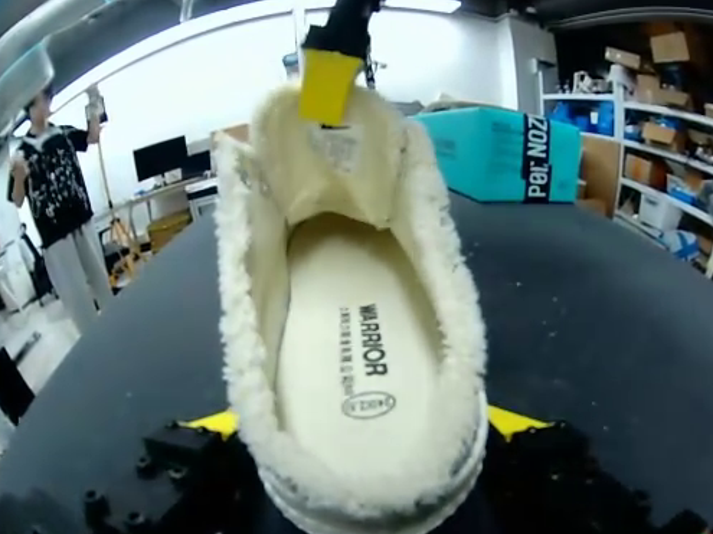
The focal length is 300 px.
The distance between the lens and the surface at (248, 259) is 97 millimetres.
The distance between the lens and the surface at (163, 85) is 2358 millimetres.
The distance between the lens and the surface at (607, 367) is 112 millimetres.
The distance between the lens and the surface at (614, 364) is 112 millimetres.
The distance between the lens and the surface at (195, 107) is 2560 millimetres.
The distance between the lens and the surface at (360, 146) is 132 millimetres.
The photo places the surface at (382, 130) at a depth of 125 millimetres.
